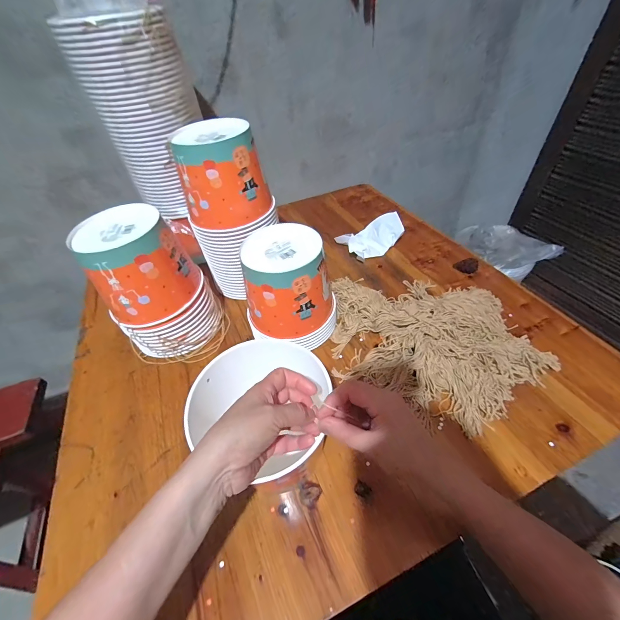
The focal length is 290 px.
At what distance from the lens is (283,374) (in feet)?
1.045

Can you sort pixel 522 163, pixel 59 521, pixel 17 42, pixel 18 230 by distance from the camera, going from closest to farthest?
pixel 59 521
pixel 17 42
pixel 18 230
pixel 522 163

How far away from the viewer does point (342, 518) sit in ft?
1.177

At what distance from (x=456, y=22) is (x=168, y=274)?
1.009m

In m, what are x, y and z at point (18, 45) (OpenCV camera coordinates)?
(-0.510, -0.463, 0.514)

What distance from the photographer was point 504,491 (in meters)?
0.364

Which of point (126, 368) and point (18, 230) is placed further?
point (18, 230)

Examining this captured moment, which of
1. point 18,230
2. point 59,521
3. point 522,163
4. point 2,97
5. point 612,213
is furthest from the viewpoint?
point 522,163

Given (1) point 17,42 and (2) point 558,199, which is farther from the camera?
(2) point 558,199

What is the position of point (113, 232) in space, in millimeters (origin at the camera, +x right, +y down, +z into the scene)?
(-295, -116, 439)

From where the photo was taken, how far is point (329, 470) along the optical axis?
1.300 feet

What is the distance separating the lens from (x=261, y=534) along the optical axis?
35.5 cm

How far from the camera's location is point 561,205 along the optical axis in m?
1.310

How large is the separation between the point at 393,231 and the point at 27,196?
0.857 meters

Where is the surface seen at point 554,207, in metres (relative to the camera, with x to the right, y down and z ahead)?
(1.118, -0.468, 1.344)

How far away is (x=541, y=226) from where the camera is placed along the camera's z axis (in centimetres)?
143.6

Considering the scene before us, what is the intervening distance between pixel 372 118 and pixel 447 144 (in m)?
0.357

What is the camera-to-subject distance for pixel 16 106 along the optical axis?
1.899 ft

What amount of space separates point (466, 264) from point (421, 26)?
0.667m

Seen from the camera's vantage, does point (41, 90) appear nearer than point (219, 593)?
No

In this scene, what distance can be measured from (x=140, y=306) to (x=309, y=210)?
0.580m

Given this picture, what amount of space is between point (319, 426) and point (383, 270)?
1.471 feet

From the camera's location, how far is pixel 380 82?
0.818m
